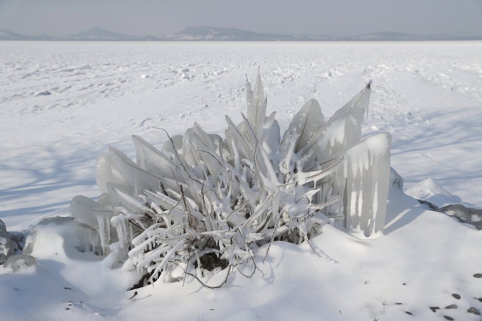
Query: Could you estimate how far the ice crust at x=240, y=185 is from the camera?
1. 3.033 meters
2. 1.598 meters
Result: 1. 3.033 meters
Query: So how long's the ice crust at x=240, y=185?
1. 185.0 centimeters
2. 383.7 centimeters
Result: 1. 185.0 centimeters
